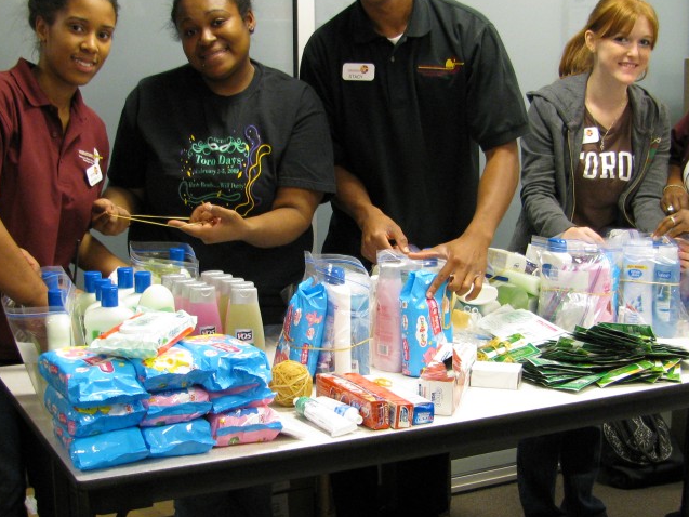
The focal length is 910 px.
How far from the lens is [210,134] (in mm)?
2366

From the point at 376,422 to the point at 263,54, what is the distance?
1758mm

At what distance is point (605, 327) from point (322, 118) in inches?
36.3

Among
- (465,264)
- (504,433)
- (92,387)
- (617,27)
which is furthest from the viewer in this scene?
(617,27)

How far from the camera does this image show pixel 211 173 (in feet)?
7.72

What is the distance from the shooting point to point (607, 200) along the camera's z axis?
2.86m

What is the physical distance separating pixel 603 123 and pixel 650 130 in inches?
6.0

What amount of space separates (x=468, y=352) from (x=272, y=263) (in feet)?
2.10

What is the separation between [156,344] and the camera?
159 cm

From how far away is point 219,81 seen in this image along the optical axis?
94.5 inches

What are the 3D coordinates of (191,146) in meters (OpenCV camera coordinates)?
(-0.39, -0.29, 2.36)

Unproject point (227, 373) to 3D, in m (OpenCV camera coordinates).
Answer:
(-0.21, 0.20, 1.61)

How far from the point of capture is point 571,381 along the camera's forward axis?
200 centimetres

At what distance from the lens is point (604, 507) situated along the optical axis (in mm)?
3069

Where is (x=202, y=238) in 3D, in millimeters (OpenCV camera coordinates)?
(-345, -48, 2221)

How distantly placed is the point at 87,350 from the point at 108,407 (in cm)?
14

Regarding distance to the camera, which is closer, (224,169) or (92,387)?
(92,387)

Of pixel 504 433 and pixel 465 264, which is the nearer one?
pixel 504 433

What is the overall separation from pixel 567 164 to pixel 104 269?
1429 mm

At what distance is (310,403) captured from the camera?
1.77 metres

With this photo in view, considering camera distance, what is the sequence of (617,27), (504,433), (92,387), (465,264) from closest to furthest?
1. (92,387)
2. (504,433)
3. (465,264)
4. (617,27)

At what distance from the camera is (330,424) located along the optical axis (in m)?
1.71

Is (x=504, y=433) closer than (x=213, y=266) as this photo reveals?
Yes
